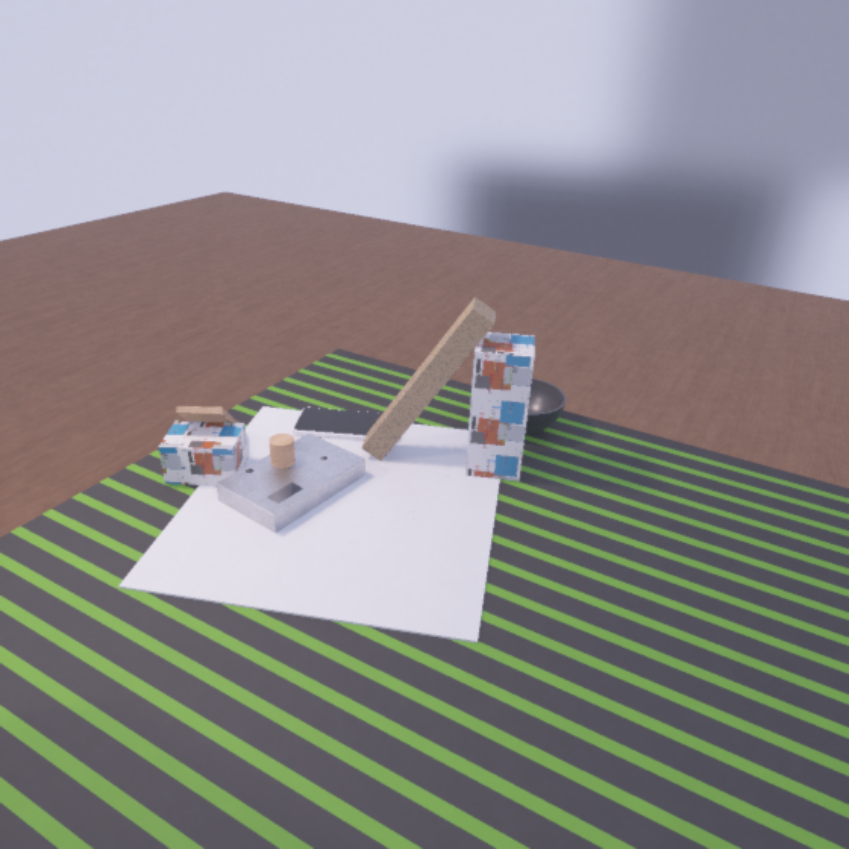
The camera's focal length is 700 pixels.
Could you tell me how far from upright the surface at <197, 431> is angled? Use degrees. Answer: 90 deg.
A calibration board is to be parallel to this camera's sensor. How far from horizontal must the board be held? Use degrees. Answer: 61 deg.
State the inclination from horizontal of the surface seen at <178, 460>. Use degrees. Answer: 90 deg.
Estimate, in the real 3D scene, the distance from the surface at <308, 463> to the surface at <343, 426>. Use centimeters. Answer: 12.8 cm.
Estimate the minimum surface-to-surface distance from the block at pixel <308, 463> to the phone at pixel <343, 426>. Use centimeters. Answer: 3.2 cm.
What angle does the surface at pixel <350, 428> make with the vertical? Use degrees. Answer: 88 deg.
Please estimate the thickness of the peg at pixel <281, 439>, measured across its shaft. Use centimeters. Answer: 3.0 cm.
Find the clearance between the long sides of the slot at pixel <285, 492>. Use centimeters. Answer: 2.0 cm.
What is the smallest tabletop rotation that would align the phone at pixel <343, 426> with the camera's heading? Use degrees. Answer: 86 deg.
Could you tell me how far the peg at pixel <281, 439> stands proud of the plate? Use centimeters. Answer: 3.2 cm.
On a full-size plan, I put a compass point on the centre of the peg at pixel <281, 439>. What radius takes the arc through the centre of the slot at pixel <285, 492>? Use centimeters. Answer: 6.8 cm.
